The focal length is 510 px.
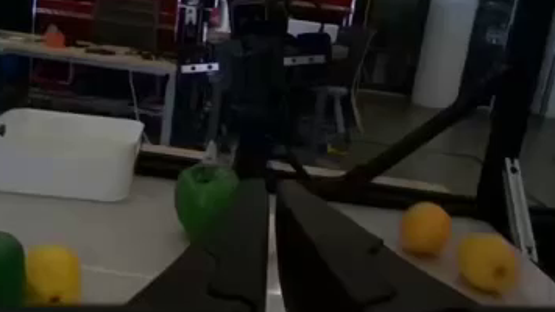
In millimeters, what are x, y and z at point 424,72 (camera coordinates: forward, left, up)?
(4740, -1344, 775)

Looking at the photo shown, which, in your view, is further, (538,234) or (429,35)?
(429,35)

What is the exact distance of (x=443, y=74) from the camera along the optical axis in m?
4.749

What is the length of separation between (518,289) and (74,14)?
3459 mm

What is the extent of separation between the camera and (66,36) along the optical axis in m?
3.330

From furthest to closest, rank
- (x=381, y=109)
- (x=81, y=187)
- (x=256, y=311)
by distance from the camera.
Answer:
(x=381, y=109) > (x=81, y=187) > (x=256, y=311)

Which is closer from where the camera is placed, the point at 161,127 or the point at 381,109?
the point at 161,127

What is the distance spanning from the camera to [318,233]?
8.2cm

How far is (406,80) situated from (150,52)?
2.491 metres

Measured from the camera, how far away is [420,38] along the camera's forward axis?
4.694 m

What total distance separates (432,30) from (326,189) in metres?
4.284

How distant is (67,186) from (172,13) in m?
3.005

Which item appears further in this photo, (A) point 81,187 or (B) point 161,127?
(B) point 161,127

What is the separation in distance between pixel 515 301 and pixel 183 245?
35.8 cm

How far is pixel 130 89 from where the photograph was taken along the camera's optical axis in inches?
136.11

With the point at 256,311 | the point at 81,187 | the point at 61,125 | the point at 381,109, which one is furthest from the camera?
the point at 381,109

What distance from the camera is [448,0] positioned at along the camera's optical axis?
465.7 centimetres

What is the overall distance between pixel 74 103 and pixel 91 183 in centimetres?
307.3

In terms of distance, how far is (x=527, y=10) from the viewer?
748 mm

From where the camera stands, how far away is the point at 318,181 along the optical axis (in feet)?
2.625

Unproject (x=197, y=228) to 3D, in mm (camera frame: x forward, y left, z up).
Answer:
(563, 90, -80)

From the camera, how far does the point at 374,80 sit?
187.01 inches

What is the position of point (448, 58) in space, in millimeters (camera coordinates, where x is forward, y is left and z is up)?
(4732, -1555, 901)
